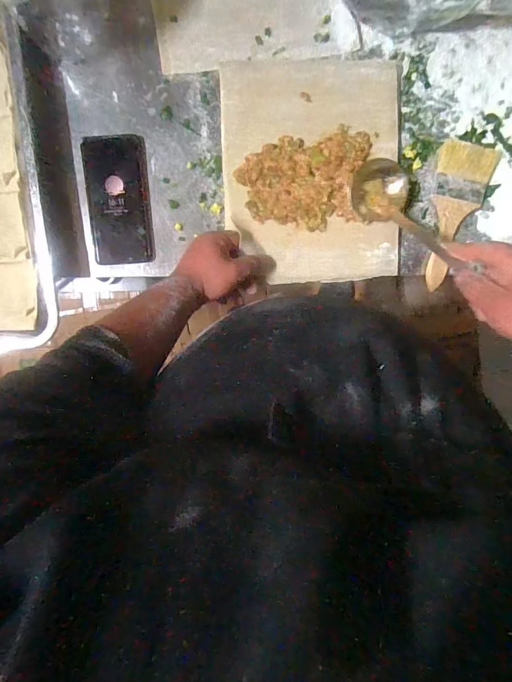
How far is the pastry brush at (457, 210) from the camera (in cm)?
53.2
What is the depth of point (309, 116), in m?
0.51
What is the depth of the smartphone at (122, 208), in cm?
51.6
